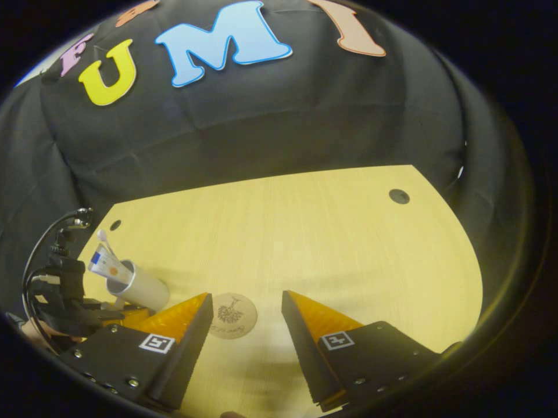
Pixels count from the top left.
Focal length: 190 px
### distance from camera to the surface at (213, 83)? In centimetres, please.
Roughly 35.6 centimetres from the viewpoint.

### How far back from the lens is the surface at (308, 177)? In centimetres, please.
Maybe 49.8 centimetres.

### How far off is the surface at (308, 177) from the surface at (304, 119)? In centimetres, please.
roughly 17.9 centimetres

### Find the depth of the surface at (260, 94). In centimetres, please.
About 38.2 centimetres from the camera.

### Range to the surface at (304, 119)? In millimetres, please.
About 426 millimetres from the camera.

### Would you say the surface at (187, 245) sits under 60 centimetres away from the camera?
yep

